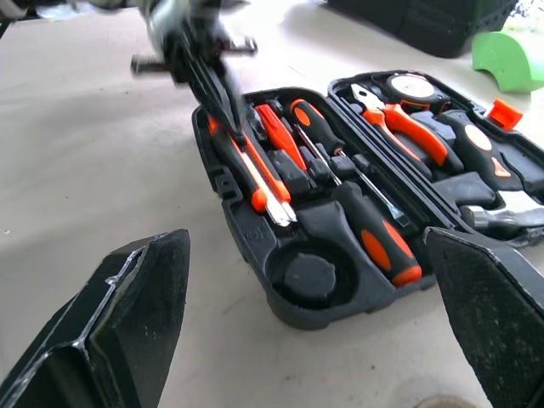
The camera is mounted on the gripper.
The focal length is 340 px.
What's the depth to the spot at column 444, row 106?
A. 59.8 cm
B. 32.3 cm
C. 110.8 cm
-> B
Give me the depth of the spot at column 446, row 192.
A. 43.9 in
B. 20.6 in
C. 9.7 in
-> C
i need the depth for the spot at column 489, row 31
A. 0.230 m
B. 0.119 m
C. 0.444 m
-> C
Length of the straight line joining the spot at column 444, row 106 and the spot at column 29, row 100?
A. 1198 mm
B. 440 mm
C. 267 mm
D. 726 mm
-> B
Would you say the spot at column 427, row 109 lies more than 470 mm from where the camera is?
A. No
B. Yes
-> A
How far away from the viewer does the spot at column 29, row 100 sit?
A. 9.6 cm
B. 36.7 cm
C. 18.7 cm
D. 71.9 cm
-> B
